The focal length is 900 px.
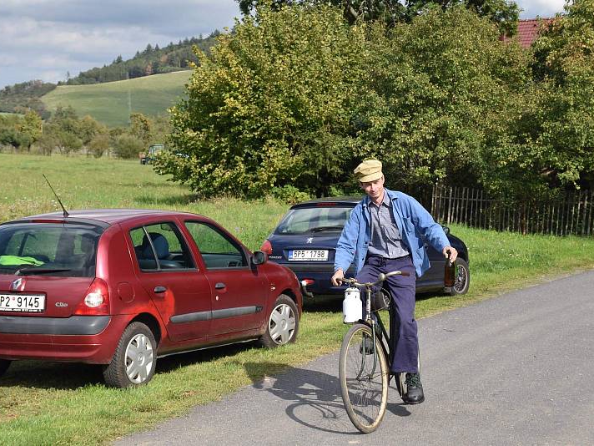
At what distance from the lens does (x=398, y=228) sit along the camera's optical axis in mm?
6811

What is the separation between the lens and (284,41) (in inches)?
1196

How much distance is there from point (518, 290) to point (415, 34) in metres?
14.3

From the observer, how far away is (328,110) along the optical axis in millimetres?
29270

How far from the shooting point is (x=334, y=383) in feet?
25.9

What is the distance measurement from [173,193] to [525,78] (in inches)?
655

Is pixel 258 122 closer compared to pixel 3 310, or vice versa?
pixel 3 310

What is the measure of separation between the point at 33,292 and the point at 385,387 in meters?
3.03

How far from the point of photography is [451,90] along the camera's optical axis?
88.2ft

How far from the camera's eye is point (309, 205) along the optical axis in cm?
1287

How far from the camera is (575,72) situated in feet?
78.3

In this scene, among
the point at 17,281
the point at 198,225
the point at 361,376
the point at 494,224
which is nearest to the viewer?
the point at 361,376

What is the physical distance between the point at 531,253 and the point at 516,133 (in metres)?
6.34

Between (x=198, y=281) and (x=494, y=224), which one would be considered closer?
(x=198, y=281)

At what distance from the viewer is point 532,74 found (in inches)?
1220

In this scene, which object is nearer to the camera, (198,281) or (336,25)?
(198,281)

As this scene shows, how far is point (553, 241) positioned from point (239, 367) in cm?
1577

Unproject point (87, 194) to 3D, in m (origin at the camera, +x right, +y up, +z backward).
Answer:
(-8.41, 1.15, -36.21)

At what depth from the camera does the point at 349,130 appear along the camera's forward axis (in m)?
30.3

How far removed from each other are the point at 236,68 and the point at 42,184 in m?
18.4

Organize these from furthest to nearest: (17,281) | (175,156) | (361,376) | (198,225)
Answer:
(175,156)
(198,225)
(17,281)
(361,376)

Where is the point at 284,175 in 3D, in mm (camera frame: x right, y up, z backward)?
(-398, 1551, -29633)

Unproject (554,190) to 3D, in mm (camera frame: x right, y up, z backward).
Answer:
(7157, 916, -24940)
